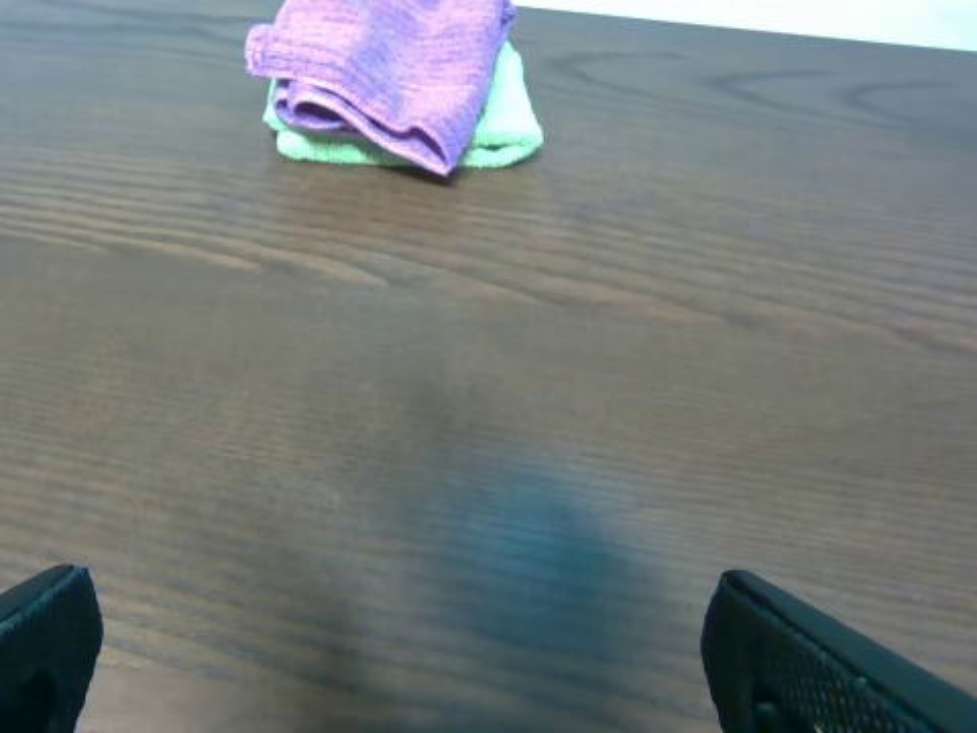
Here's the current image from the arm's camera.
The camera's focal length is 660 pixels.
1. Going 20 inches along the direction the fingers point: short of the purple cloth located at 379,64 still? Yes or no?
No
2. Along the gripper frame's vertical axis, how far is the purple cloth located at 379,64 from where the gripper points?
Up by 2.5 inches
